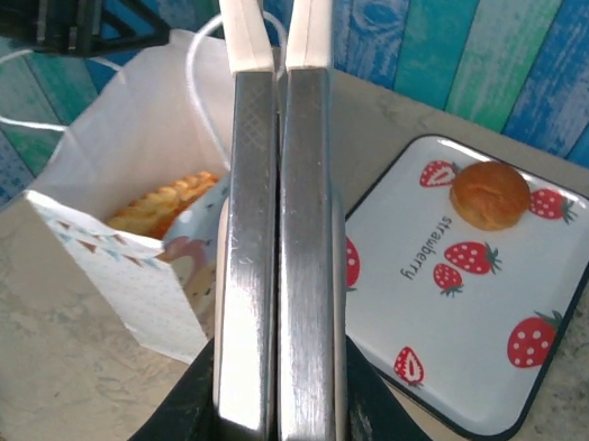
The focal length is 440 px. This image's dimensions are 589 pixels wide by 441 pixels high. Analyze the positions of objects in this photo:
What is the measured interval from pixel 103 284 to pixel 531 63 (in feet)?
1.948

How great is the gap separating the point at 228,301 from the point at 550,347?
19.42 inches

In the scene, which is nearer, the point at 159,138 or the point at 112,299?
the point at 112,299

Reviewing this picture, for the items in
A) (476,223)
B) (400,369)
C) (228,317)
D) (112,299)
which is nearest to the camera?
(228,317)

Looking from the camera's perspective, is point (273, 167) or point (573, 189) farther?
point (573, 189)

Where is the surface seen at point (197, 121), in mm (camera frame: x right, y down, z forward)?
(-106, -107, 471)

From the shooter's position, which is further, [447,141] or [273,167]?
[447,141]

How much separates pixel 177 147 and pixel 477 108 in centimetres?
47.7

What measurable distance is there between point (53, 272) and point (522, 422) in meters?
0.553

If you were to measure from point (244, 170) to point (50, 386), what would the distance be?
1.660ft

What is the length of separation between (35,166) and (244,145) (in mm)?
750

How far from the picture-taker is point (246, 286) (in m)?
0.073

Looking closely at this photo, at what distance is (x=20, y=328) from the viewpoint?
0.510 metres

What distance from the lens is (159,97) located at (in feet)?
1.336

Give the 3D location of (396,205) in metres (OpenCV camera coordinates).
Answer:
(0.135, -0.020, 0.594)

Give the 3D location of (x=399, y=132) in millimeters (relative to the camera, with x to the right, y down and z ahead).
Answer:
(161, -135, 681)

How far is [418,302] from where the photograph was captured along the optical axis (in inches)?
20.18

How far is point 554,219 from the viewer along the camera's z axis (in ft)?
1.873

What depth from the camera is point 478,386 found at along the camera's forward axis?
0.456 metres

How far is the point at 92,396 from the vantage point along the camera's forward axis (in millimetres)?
462

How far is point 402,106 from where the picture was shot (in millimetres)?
718

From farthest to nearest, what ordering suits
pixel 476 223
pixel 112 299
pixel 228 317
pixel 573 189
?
pixel 573 189 → pixel 476 223 → pixel 112 299 → pixel 228 317

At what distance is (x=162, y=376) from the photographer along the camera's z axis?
0.473m
